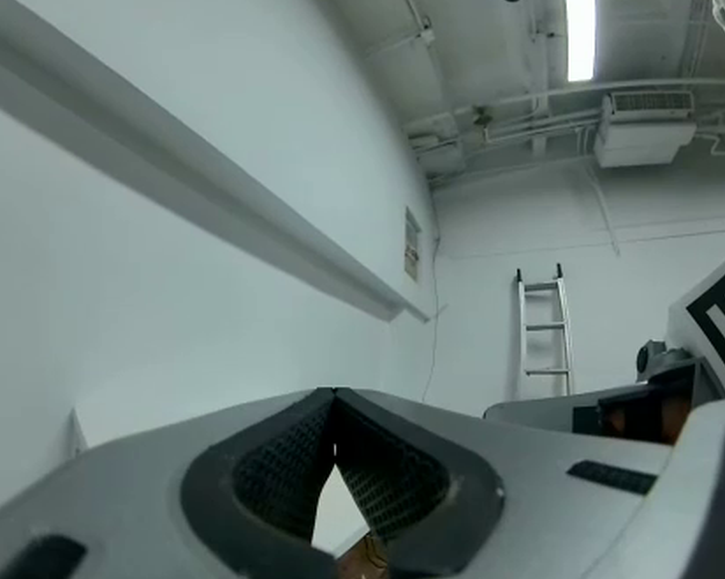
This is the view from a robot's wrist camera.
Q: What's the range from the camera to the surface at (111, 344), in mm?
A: 477 mm
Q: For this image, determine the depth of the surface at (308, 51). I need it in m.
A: 0.941 m
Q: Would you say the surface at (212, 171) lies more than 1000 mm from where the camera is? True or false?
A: false
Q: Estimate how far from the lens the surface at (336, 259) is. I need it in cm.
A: 131.8 cm
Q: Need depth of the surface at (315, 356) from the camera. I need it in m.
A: 1.251 m
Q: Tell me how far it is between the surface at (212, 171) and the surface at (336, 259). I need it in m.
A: 0.750 m
